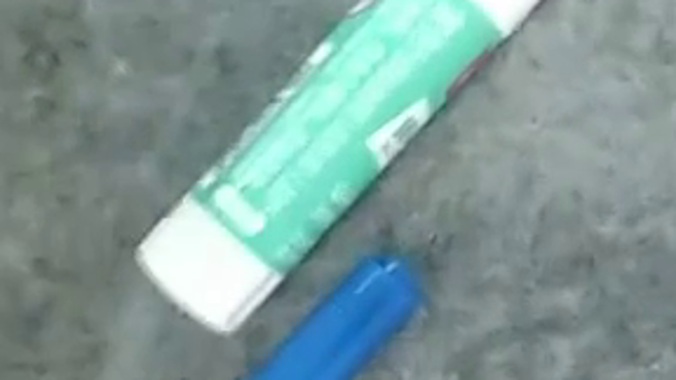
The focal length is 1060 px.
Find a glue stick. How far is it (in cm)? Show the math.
Location: (376, 92)
Endpoints: (324, 40), (420, 129)
Apparent size = sqrt((420 - 324)^2 + (129 - 40)^2) = 131 px
Actual size: about 1.9 cm
Distance from the camera = focal length * actual size / apparent size = 1060 * 1.9 / 131 = 15.4 cm
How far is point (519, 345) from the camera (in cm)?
16.1
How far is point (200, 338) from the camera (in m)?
0.168
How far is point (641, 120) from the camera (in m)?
0.160
